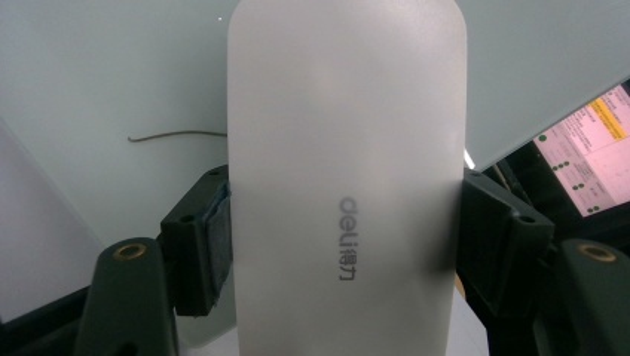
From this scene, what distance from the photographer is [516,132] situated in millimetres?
107

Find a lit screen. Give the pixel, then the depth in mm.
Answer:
[587, 156], 1288 mm

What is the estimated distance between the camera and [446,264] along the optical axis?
0.294ft

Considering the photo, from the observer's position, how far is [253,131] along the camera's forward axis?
0.09 metres

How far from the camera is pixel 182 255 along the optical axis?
70 mm

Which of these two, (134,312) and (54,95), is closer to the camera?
(134,312)

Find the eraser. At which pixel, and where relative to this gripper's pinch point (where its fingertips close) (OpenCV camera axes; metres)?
(345, 111), offset (-0.001, -0.024, -0.026)

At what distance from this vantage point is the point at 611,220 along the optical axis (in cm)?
128.5

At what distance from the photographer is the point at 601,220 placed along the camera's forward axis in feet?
4.25

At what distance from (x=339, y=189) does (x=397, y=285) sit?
3.2 centimetres

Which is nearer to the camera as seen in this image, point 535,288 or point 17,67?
point 535,288

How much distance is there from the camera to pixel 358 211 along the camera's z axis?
88 mm

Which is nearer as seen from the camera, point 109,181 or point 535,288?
point 535,288

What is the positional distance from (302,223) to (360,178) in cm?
2.0

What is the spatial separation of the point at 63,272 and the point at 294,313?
0.08 metres

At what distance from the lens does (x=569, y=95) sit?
106mm

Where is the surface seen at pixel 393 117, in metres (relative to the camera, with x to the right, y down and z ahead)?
(0.021, -0.016, 0.086)

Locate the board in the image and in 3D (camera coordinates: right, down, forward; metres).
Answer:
[112,73], at (-0.073, -0.038, 0.116)

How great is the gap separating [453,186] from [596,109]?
162.3 cm

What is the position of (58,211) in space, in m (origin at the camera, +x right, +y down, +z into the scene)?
(-0.095, 0.012, 0.118)
